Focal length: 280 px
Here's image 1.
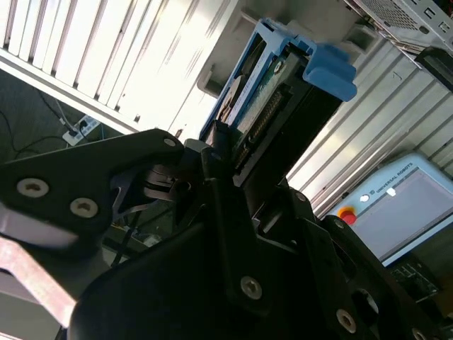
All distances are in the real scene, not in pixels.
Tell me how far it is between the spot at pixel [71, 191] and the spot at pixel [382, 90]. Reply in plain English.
The distance is about 21.0 in.
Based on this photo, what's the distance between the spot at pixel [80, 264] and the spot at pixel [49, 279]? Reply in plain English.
About 0.3 in.
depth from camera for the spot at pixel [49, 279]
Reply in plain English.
I'd estimate 2.4 in.
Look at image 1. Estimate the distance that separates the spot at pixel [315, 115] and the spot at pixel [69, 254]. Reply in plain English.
Straight line: 3.5 in.
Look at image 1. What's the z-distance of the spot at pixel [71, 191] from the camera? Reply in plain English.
2.8 in or so.
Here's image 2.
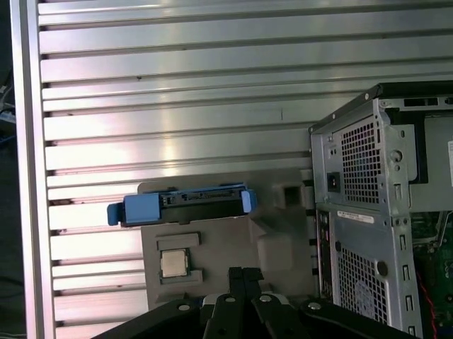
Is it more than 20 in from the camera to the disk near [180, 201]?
No.
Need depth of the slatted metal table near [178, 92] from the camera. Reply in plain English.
It's 15.1 in away.
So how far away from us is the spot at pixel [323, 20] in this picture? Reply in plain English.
I'd say 15.4 in.
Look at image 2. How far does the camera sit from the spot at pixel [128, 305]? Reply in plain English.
Somewhere near 14.6 in.
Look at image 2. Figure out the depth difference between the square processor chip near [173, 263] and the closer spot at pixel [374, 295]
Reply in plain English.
That's about 4.6 in.
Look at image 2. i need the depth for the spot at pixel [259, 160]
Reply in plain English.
The spot at pixel [259, 160] sits about 15.0 in away.
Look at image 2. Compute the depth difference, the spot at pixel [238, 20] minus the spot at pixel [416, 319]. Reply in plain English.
Roughly 7.4 in farther from the camera.
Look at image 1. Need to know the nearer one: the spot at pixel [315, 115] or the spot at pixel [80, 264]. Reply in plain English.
That would be the spot at pixel [80, 264].
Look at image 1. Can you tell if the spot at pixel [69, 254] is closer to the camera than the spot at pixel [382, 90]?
Yes.
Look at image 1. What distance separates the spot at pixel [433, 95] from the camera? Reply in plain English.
Estimated at 19.0 in.
